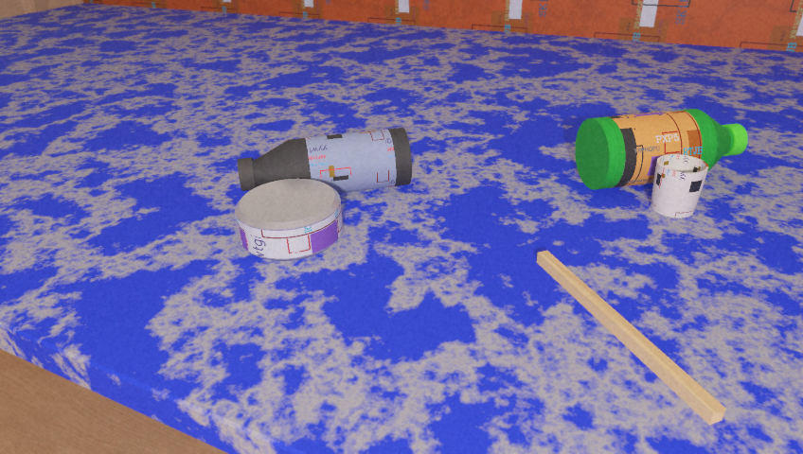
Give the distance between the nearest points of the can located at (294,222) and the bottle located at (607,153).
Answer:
23.5cm.
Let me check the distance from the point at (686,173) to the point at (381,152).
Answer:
25.7cm.
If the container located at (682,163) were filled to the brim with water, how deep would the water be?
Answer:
3.7cm.
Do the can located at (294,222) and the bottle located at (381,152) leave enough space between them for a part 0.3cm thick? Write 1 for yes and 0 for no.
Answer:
1
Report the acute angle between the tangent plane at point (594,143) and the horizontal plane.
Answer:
90 degrees.
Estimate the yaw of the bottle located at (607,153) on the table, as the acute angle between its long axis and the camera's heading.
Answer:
81 degrees.
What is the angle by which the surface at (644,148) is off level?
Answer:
63 degrees.
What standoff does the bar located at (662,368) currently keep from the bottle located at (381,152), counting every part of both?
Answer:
15.3cm.
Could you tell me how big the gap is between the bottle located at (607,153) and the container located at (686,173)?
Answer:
0.5cm.
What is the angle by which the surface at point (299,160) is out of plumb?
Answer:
39 degrees.
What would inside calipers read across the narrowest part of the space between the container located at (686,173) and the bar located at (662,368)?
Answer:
13.0cm.
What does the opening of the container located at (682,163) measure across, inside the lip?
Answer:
3.6cm.
